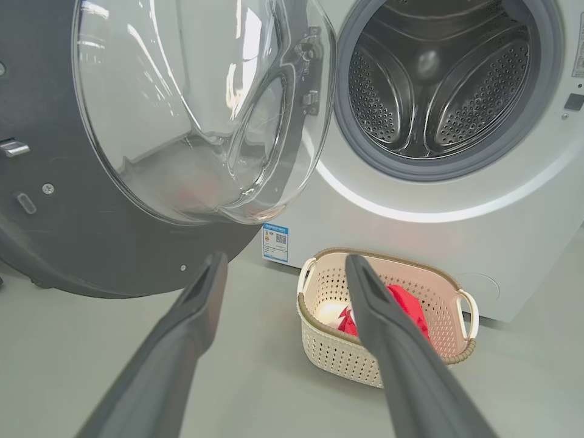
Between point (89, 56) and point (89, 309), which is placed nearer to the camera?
point (89, 56)

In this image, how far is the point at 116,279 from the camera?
24.0cm

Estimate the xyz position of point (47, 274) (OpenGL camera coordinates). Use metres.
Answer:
(-0.161, -0.037, -0.190)

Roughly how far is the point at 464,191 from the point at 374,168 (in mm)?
152

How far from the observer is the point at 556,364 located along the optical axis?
0.54 metres

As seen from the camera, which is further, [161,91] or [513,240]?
[513,240]

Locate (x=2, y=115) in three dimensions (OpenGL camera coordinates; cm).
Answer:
(-15.2, 5.4, -14.6)

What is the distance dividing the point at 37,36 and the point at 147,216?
140 millimetres

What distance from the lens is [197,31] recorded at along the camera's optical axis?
0.20m

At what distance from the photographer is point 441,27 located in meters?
0.58

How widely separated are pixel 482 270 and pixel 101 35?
62.7 centimetres

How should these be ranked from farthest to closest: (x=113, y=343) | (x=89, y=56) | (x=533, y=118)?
1. (x=113, y=343)
2. (x=533, y=118)
3. (x=89, y=56)

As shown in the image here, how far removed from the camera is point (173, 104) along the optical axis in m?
0.20

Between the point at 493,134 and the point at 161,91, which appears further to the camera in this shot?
the point at 493,134

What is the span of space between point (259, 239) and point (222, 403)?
0.38 m

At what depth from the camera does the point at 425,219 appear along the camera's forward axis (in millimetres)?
525

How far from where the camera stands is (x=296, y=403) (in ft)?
1.51

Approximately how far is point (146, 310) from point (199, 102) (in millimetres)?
510

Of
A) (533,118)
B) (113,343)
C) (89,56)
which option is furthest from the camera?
(113,343)

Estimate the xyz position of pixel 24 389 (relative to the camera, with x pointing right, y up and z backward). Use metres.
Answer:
(-0.432, -0.276, -0.455)

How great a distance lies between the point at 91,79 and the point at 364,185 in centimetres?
45.1

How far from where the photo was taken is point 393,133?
767 millimetres

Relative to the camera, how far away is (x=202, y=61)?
20.7 cm
